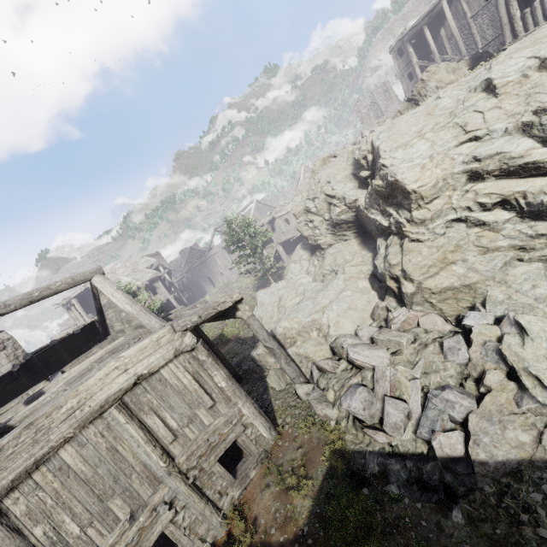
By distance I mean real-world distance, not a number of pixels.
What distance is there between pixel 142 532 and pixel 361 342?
724cm

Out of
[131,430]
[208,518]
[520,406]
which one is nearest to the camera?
[520,406]

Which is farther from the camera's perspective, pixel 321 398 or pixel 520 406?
pixel 321 398

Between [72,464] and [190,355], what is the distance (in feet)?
10.3

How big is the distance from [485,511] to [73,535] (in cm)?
756

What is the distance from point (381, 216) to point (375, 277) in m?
2.84

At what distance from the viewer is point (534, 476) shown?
179 inches

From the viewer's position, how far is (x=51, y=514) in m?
5.25

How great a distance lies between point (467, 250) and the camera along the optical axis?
25.1 feet

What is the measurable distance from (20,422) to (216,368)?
4.93 metres

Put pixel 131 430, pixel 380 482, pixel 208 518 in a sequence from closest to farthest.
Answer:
pixel 380 482 → pixel 131 430 → pixel 208 518

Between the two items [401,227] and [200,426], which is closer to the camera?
[200,426]

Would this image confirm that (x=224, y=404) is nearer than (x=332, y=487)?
No

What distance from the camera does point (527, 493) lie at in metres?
4.43

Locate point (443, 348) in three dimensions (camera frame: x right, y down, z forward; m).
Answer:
(4.29, 1.89, 6.91)

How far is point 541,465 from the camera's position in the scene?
4605 mm

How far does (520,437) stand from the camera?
16.1ft

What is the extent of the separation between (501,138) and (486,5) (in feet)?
100

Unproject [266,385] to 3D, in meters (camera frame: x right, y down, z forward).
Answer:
(-0.32, 4.84, 11.88)

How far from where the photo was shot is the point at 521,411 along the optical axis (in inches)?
204

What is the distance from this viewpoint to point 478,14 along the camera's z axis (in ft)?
83.9

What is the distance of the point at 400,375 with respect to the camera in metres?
6.82

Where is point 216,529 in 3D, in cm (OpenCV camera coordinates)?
(-142, 639, 683)
